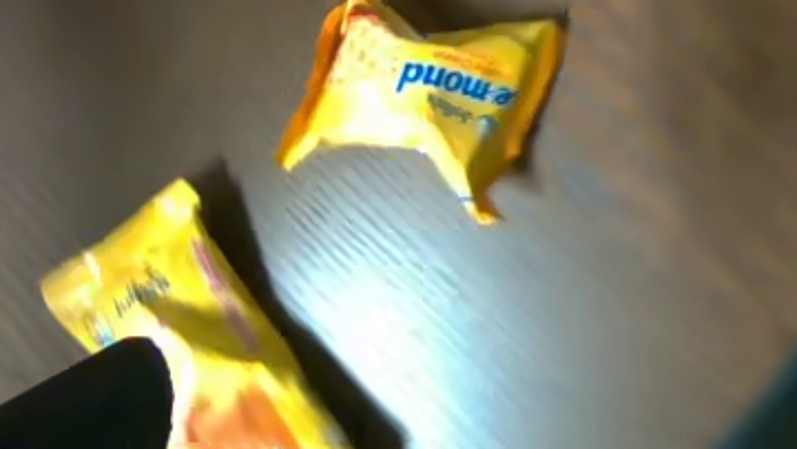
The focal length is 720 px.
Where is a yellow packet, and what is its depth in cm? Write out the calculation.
Pixel: (437, 96)
Endpoints: (315, 65), (529, 124)
Apparent size = sqrt((529 - 315)^2 + (124 - 65)^2) = 222 px
Actual size: about 6.4 cm
Distance = focal length * actual size / apparent size = 720 * 6.4 / 222 = 20.8 cm
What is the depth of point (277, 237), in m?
0.24
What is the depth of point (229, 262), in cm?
24.8
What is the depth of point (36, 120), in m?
0.27
